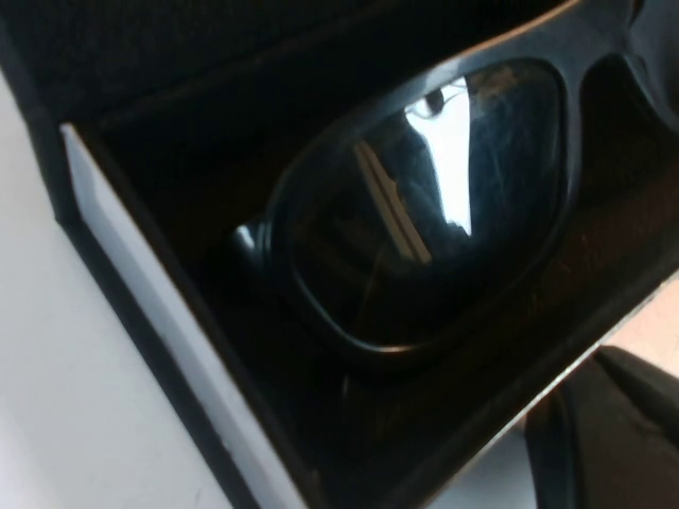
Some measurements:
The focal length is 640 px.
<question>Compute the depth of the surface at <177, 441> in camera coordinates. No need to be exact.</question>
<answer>Estimated at 109 millimeters.</answer>
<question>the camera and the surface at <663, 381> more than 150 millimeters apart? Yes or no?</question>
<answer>no</answer>
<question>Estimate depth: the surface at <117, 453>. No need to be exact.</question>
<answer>Approximately 106 millimeters.</answer>
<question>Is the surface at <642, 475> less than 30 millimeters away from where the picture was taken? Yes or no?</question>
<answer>no</answer>
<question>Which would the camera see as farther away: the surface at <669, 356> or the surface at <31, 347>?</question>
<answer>The surface at <669, 356> is farther.</answer>
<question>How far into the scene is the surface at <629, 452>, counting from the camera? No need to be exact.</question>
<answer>The depth is 69 millimeters.</answer>
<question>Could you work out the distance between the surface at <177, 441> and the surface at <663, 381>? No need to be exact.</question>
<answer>77 millimeters</answer>
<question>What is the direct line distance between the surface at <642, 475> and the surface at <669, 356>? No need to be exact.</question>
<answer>Estimated: 88 millimeters.</answer>
